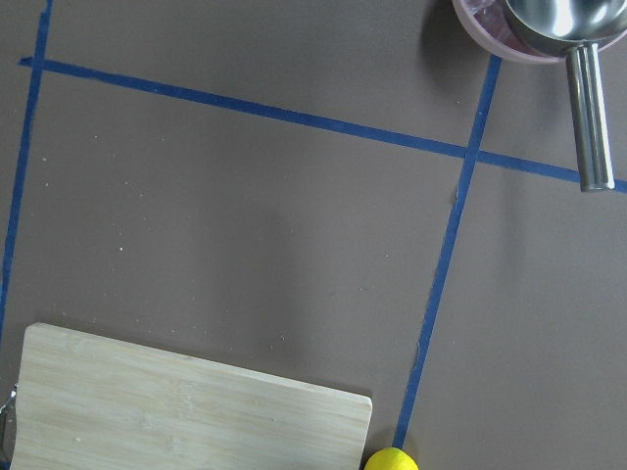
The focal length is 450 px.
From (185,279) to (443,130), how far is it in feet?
0.90

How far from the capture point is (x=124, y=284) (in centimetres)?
43.3

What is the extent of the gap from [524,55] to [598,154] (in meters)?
0.10

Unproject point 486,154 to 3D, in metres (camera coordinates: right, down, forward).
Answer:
(0.152, -0.071, 0.402)

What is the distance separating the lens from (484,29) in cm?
33.4

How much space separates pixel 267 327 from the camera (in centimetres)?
42.9

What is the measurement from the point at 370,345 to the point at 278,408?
104 mm

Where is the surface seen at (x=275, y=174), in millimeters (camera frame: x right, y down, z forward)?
(-36, -54, 415)

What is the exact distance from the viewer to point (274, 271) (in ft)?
1.39

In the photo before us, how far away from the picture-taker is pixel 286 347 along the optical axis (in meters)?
0.43

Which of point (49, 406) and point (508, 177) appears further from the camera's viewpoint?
point (49, 406)

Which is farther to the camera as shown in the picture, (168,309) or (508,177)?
(168,309)

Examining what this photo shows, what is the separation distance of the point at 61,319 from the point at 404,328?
330 mm

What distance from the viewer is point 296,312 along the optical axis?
1.398ft

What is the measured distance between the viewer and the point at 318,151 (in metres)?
0.41

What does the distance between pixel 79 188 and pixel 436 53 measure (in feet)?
1.14

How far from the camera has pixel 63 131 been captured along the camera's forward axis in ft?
1.38

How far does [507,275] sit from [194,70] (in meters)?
0.34

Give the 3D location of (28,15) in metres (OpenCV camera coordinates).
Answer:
(-0.262, -0.201, 0.413)

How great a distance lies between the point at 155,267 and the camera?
16.93 inches

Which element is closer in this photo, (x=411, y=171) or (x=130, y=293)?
(x=411, y=171)
